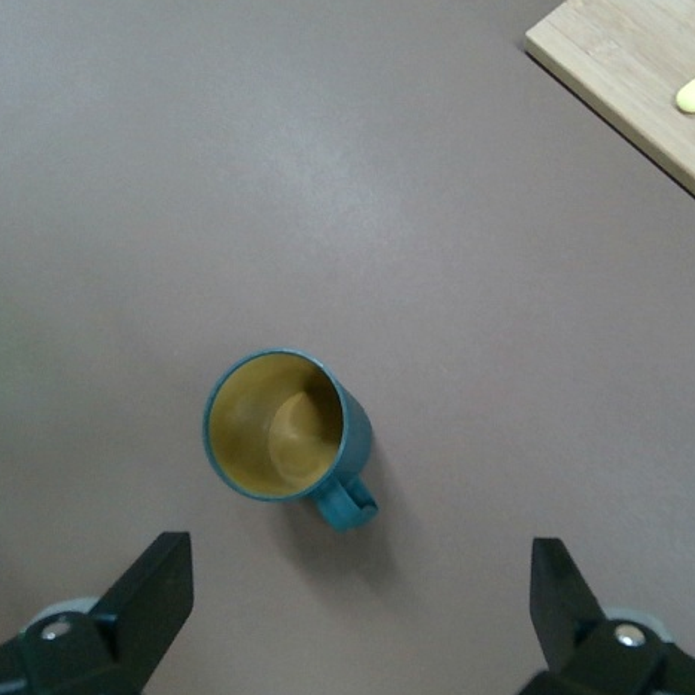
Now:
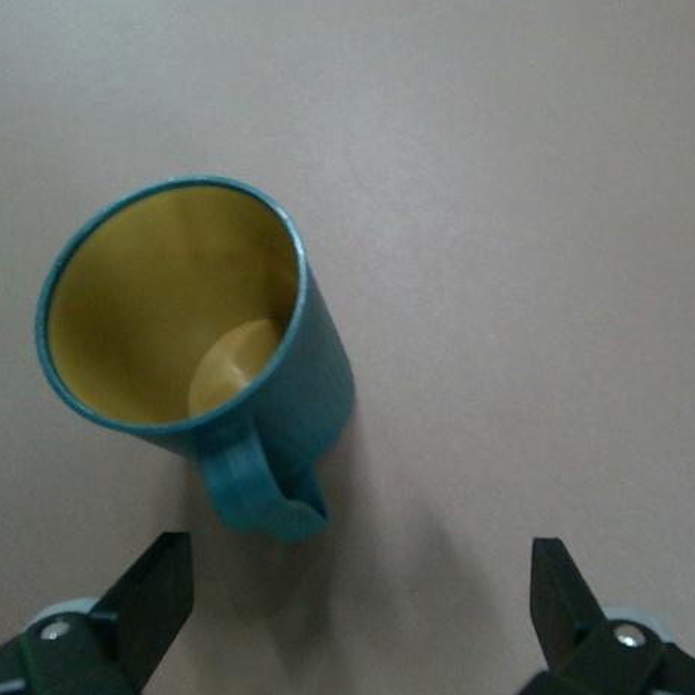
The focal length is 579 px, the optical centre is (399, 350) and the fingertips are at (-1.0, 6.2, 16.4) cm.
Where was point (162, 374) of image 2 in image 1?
[255, 447]
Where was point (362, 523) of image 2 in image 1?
[396, 503]
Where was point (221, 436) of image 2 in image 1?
[322, 489]
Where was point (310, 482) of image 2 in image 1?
[361, 488]
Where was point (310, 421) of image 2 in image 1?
[355, 458]
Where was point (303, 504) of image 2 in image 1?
[368, 507]
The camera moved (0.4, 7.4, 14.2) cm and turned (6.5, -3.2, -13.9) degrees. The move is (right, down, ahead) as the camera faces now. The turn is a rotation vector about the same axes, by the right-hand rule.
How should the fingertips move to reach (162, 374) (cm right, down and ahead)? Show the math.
In image 1: (255, 447)
Lens distortion: small
With the camera's turn undone = (255, 447) rotated by (-6.5, 3.2, 13.9) degrees = (259, 479)
Parallax in y = 479 − 374 = 105 px
Pixels from centre = 479 − 350 = 129 px
Depth = (focal length × move down − pixels from centre × move ahead) ÷ parallax = (579 × 7.4 − 129 × 14.2) ÷ 105 = (4284.6 − 1831.8) ÷ 105 = 2452.8 ÷ 105 = 23.4 cm
Right of the camera = (x − centre x) × depth ÷ focal length = (162 − 399) × 23.4 ÷ 579 = -9.6 cm
Down from the camera = (y − centre y) × depth ÷ focal length = (374 − 350) × 23.4 ÷ 579 = 1.0 cm
Offset = (right, down, depth) − fingertips = (-9.6, 1.0, 23.4) − (-1.0, 6.2, 16.4) = (-8.6, -5.2, 7.0) cm
Is that point where the fingertips would close? no
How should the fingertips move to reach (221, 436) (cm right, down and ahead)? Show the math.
In image 1: (322, 489)
Lens distortion: small
With the camera's turn undone = (322, 489) rotated by (-6.5, 3.2, 13.9) degrees = (313, 539)
Parallax in y = 539 − 436 = 103 px
Pixels from centre = 539 − 350 = 189 px
Depth = (focal length × move down − pixels from centre × move ahead) ÷ parallax = (579 × 7.4 − 189 × 14.2) ÷ 103 = (4284.6 − 2683.8) ÷ 103 = 1600.8 ÷ 103 = 15.5 cm
Right of the camera = (x − centre x) × depth ÷ focal length = (221 − 399) × 15.5 ÷ 579 = -4.8 cm
Down from the camera = (y − centre y) × depth ÷ focal length = (436 − 350) × 15.5 ÷ 579 = 2.3 cm
Offset = (right, down, depth) − fingertips = (-4.8, 2.3, 15.5) − (-1.0, 6.2, 16.4) = (-3.8, -3.9, -0.9) cm
Is that point where the fingertips would close? no
